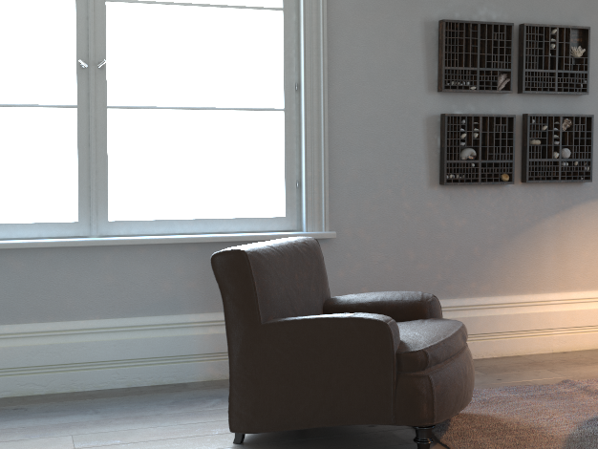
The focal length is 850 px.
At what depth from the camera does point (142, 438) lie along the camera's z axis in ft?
11.6

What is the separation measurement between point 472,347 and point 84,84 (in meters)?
2.67

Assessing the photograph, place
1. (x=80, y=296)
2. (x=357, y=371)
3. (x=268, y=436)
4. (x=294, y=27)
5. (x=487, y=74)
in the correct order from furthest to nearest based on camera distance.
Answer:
(x=487, y=74), (x=294, y=27), (x=80, y=296), (x=268, y=436), (x=357, y=371)

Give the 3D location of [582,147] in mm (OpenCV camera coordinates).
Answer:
(1738, -474, 5229)

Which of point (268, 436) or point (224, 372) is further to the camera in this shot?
point (224, 372)

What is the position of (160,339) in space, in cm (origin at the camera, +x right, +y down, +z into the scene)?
(-72, 60, 445)

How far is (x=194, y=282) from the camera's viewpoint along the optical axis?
4.54 metres

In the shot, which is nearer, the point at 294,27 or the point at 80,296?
the point at 80,296

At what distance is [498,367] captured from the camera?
4.83 m

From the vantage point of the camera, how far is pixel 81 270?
4.34 meters

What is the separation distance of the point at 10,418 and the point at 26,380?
1.39 ft

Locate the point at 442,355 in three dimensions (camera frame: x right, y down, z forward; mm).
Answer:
(544, 497, 3249)

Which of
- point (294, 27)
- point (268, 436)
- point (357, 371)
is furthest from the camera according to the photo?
point (294, 27)

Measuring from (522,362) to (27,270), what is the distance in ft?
9.18

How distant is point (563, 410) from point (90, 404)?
219 centimetres

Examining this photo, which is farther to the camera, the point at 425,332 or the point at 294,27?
the point at 294,27

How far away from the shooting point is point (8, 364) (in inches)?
166

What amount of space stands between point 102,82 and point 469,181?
218cm

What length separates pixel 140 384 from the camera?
4.43 metres

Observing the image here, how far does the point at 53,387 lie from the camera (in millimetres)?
4289

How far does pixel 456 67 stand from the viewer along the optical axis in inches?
193

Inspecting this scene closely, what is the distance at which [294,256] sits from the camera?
12.2ft

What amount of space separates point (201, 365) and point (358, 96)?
67.9 inches
